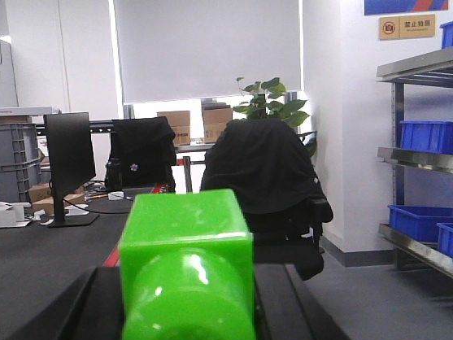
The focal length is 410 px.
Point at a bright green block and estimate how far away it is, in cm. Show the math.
Location: (186, 246)
Opposite edges: (123, 292), (253, 289)
Size in pixels = sqrt((253 - 123)^2 + (292 - 289)^2) = 130 px
Real size: about 2.9 cm
Depth = focal length * real size / size in pixels = 410 * 2.9 / 130 = 9.1 cm
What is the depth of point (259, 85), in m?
3.329
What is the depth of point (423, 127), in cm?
217.4
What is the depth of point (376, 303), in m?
2.298
